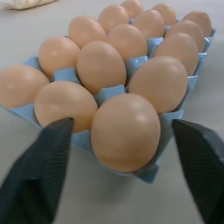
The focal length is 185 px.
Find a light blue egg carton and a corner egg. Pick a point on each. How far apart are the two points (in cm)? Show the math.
Light blue egg carton: at (66, 75), depth ≈ 15.7 cm
Corner egg: at (125, 132), depth ≈ 9.2 cm
Gap across the image ≈ 6.1 cm
Depth gap = 15.7 - 9.2 = 6.5 cm
Straight-line distance = √(gap across the image² + depth gap²) = √(6.1² + 6.5²) = 8.9 cm
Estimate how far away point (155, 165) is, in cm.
10.4
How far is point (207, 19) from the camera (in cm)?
21.7
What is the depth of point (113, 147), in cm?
9.3
